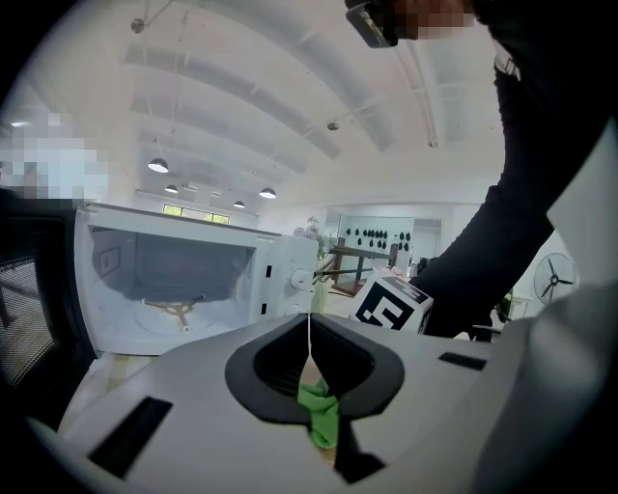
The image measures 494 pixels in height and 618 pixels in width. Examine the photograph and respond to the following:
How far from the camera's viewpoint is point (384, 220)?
175.96 inches

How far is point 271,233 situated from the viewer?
10.67 inches

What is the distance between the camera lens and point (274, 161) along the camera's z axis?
405.9 centimetres

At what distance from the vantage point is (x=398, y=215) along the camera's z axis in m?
4.161

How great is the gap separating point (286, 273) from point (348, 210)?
5.060m

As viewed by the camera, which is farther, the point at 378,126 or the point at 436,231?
the point at 436,231

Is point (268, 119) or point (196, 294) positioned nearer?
point (196, 294)

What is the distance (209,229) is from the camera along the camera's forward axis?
197 mm

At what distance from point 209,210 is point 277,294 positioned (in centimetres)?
653.6

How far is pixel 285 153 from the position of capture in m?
3.766

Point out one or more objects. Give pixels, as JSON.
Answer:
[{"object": "cloth", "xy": [322, 422]}]

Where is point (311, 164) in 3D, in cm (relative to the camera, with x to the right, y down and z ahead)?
(9.3, -247.0, 419.8)

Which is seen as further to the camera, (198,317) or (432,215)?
(432,215)

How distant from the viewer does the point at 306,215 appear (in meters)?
4.629

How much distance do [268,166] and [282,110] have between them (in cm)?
205.4

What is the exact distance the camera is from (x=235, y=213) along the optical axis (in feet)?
18.867

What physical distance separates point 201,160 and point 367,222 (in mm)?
5890

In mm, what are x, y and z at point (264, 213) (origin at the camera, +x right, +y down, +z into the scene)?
(-1839, -1273, 5877)
